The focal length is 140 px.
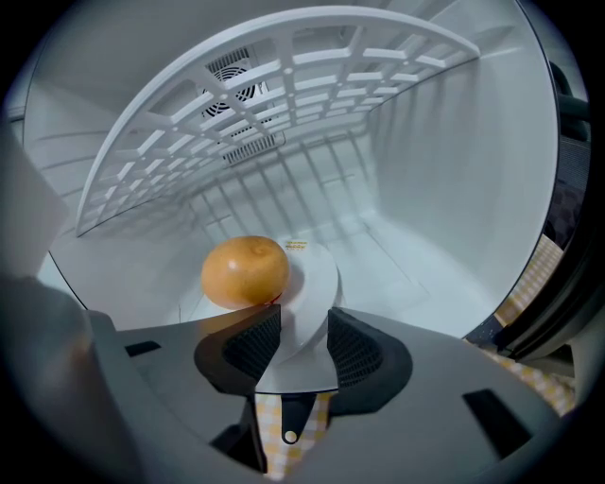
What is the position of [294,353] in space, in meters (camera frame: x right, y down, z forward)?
(-0.007, 0.092, 0.097)

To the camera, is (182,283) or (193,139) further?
(182,283)

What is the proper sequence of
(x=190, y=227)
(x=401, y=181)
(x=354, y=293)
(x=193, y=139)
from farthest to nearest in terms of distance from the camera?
(x=190, y=227), (x=401, y=181), (x=354, y=293), (x=193, y=139)

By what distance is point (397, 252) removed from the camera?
14.5cm

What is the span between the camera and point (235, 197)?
21.6 centimetres

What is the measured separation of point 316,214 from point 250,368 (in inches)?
8.33

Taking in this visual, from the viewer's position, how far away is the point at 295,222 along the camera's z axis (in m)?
0.239

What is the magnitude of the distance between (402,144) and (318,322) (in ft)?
0.648

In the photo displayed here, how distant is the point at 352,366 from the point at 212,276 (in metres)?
0.118

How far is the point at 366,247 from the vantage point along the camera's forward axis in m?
0.174

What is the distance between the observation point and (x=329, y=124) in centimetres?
17.0

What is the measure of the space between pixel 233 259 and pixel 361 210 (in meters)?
0.206

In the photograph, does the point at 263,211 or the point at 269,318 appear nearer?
the point at 269,318

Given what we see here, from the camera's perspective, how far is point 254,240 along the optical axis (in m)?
0.113

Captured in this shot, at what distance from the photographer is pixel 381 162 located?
0.172 m

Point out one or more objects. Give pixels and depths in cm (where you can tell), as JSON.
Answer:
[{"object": "bun", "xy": [244, 272], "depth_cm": 10.3}, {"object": "fridge", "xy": [455, 189]}]

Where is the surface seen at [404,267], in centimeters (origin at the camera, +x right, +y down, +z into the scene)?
(10.2, 2.8, 12.7)

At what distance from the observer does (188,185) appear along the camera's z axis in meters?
0.199
